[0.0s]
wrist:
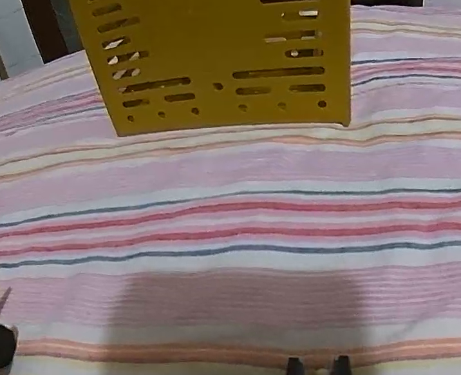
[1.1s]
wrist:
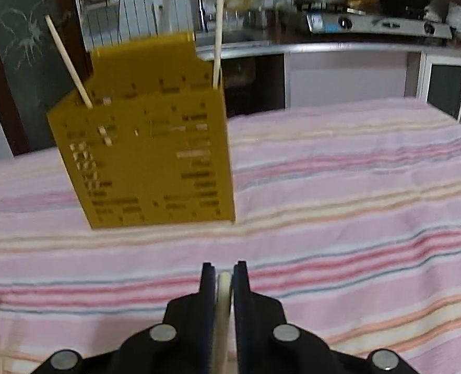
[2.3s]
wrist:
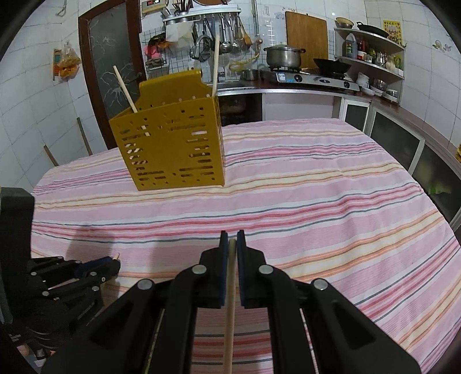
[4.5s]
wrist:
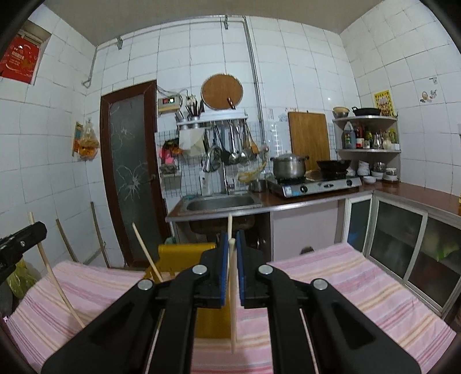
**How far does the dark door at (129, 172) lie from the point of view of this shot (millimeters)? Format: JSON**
{"answer_mm": 1487}

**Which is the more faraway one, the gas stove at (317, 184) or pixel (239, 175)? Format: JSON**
{"answer": "pixel (239, 175)"}

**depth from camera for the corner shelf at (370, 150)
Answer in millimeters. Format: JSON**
{"answer_mm": 1249}

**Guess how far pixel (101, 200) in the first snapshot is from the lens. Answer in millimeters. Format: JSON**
{"answer_mm": 204}

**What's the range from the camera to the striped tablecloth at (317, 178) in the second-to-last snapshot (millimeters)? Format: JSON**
{"answer_mm": 249}

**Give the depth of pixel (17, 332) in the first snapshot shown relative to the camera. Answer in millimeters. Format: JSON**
{"answer_mm": 154}

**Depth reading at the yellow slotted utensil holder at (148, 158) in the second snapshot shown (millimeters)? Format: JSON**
{"answer_mm": 265}

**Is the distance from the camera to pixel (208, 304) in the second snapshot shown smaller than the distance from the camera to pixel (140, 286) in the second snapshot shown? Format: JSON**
{"answer": true}

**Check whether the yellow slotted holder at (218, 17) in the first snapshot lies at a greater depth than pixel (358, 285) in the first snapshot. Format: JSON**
{"answer": true}

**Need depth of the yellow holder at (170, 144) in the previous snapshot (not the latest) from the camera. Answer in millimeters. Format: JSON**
{"answer_mm": 222}

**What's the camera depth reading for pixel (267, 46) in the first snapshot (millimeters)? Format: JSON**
{"answer_mm": 200}

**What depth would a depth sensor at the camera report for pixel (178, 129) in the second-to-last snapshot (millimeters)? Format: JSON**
{"answer_mm": 209}

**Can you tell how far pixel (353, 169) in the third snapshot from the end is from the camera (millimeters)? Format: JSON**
{"answer_mm": 344}

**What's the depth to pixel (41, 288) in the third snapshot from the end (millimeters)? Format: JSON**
{"answer_mm": 242}

